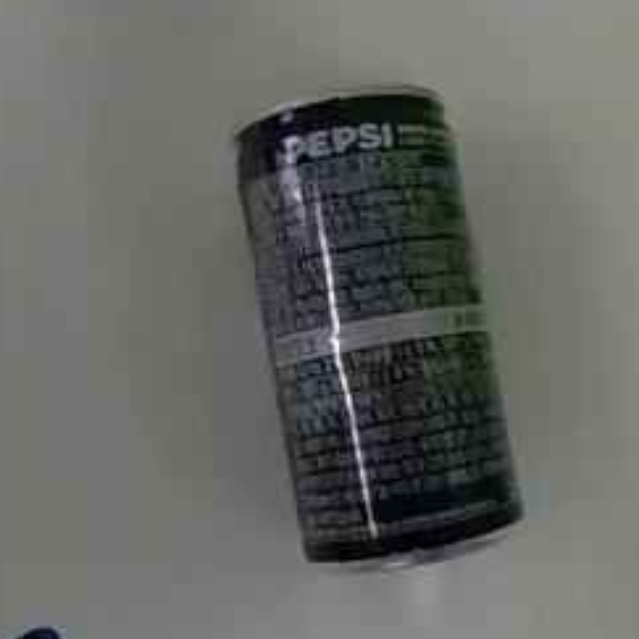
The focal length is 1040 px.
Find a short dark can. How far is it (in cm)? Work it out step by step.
Pixel: (387, 395)
Edges: (334, 94), (418, 560)
Size in the image = √((418 - 334)² + (560 - 94)²) = 474 px
Real size ≈ 10.2 cm
Depth = focal length × real size / size in the image = 1040 × 10.2 / 474 = 22.4 cm
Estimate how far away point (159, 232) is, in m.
0.26
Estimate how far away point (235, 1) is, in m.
0.28
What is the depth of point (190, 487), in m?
0.25
